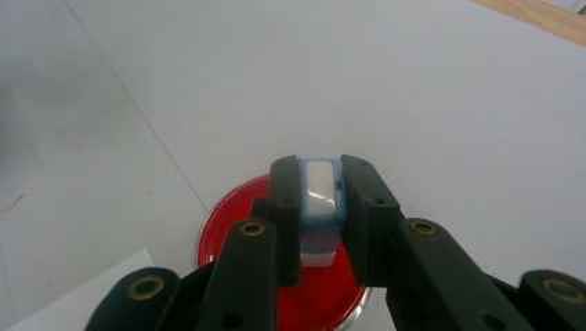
What is the distance between the camera and the light blue casing @ (321, 200)? In millimetres, please. Tell me briefly.
88 millimeters, roughly.
Which one is farther, camera-wise: the red dish @ (216, 231) or the spot at pixel (440, 108)? Tell me briefly.
It would be the spot at pixel (440, 108).
the depth at the spot at pixel (170, 90)? In millimetres, please. Tell me briefly.
The spot at pixel (170, 90) sits about 215 millimeters away.
